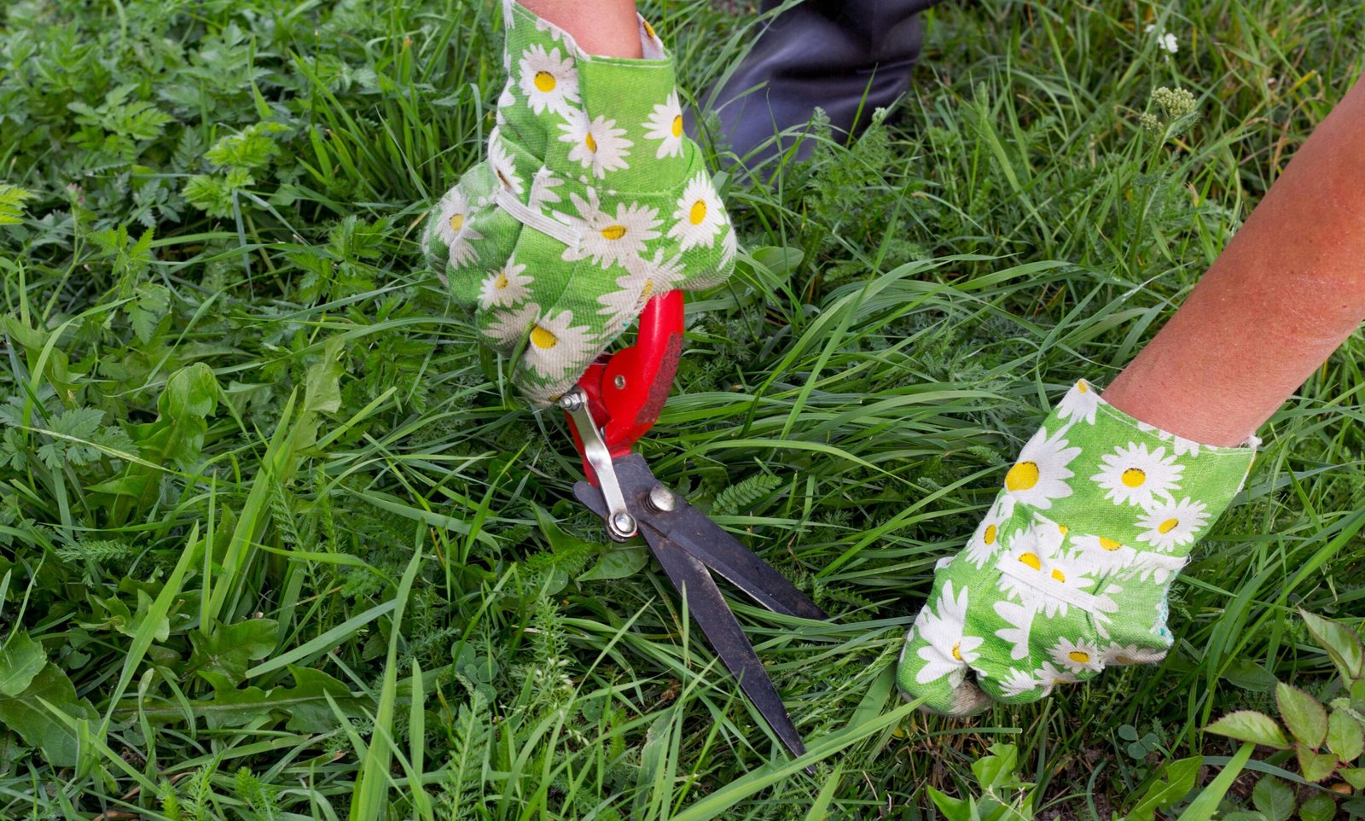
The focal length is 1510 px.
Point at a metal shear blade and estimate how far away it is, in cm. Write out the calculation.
Pixel: (699, 588)
Edges: (620, 459), (803, 752)
Size in the image = √((803 − 620)² + (752 − 459)²) = 345 px
Actual size ≈ 16.8 cm
Distance = focal length × actual size ÷ size in the image = 1510 × 16.8 ÷ 345 = 73.5 cm
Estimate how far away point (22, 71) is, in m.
0.945
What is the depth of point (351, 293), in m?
0.843
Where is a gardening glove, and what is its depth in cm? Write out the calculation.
Pixel: (1069, 561)
Edges: (925, 705), (1187, 440)
Size in the image = √((1187 − 925)² + (705 − 440)²) = 373 px
Actual size ≈ 16.8 cm
Distance = focal length × actual size ÷ size in the image = 1510 × 16.8 ÷ 373 = 68.0 cm
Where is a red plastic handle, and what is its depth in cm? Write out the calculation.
Pixel: (635, 377)
Edges: (589, 480), (679, 291)
Size in the image = √((679 − 589)² + (480 − 291)²) = 209 px
Actual size ≈ 10.0 cm
Distance = focal length × actual size ÷ size in the image = 1510 × 10.0 ÷ 209 = 72.2 cm
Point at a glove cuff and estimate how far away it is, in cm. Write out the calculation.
Pixel: (1123, 479)
Edges: (1019, 459), (1232, 497)
Size in the image = √((1232 − 1019)² + (497 − 459)²) = 216 px
Actual size ≈ 9.6 cm
Distance = focal length × actual size ÷ size in the image = 1510 × 9.6 ÷ 216 = 67.1 cm
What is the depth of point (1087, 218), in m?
0.897
